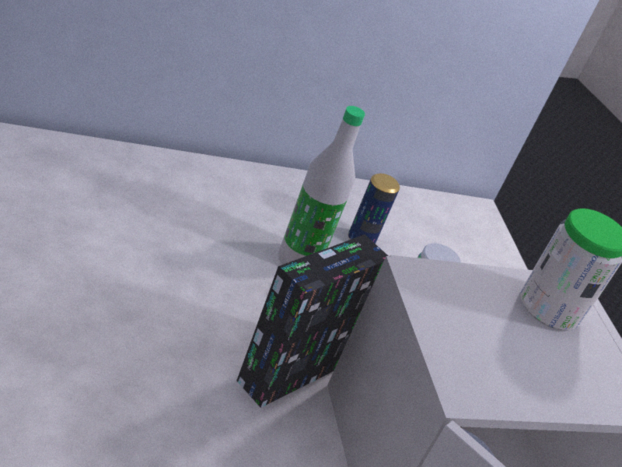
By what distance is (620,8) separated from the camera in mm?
4576

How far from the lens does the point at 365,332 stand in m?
1.209

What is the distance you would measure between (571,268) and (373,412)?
308mm

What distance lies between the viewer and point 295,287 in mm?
1134

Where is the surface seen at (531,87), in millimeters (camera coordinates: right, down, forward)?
(422, -279, 1724)

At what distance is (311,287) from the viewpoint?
1133 millimetres

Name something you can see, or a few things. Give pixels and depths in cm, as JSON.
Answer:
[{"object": "can", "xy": [375, 207], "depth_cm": 155.3}, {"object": "box", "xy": [309, 318], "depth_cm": 117.3}]

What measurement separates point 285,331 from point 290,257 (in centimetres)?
33.3

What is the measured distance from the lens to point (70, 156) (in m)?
1.566

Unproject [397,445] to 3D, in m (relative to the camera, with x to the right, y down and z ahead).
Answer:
(0.104, 0.255, 1.082)

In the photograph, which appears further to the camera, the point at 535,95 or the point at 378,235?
the point at 535,95

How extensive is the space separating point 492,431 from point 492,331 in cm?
27.7

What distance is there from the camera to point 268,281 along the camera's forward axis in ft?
4.806

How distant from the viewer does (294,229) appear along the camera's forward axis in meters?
1.465

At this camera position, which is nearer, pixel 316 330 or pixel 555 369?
pixel 555 369

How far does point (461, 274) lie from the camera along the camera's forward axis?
1191mm

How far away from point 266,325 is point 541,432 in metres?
0.442

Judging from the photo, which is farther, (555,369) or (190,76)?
(190,76)
